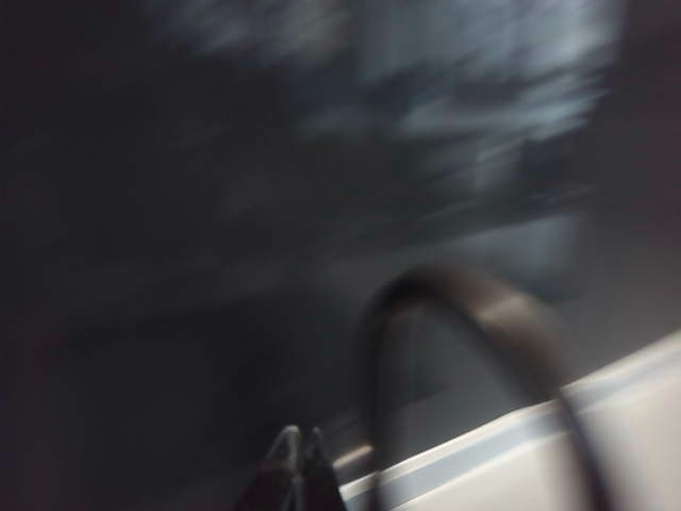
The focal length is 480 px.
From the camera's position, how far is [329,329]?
38.1cm

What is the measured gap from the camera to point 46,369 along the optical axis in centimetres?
29.9

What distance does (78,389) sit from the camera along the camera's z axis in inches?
12.23

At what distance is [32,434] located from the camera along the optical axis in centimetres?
30.9

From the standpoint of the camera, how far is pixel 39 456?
0.316 meters

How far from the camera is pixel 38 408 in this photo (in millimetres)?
305

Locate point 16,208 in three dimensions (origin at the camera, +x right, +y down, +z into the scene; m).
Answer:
(-0.180, -0.026, 0.263)

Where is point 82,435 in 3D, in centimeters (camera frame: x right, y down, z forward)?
(-17.8, 12.0, 32.4)

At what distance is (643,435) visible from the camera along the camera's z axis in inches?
25.45

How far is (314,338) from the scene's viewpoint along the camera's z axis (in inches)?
14.88

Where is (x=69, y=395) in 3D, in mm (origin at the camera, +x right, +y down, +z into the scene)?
(-179, 89, 311)

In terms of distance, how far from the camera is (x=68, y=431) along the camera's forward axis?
31.8 cm
